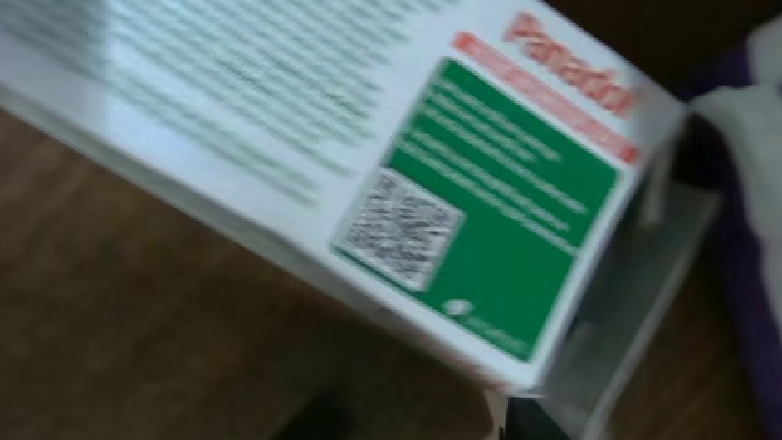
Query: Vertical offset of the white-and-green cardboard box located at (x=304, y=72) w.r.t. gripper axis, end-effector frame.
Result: Estimate: 5.9 centimeters up.
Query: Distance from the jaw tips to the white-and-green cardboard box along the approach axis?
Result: 0.6 centimeters ahead.
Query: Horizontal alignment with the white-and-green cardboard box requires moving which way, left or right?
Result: Pretty sure it's left.
